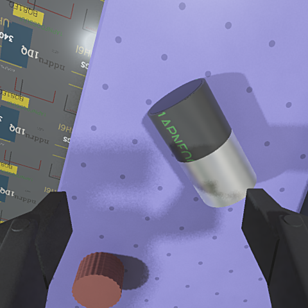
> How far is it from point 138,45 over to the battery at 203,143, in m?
0.061
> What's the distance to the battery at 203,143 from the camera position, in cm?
12.5
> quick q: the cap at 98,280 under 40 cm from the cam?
Yes
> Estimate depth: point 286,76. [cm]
14.5
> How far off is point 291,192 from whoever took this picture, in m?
0.174
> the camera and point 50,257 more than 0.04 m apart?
Yes
